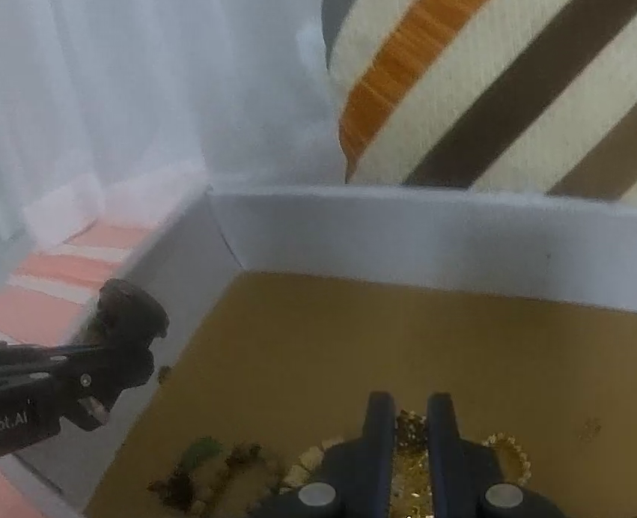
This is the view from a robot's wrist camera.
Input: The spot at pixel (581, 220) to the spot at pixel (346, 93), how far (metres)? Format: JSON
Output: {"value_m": 0.208}
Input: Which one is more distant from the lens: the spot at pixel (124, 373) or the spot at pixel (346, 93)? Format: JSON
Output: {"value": "spot at pixel (346, 93)"}
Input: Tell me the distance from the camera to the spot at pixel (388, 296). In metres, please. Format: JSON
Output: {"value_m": 0.394}
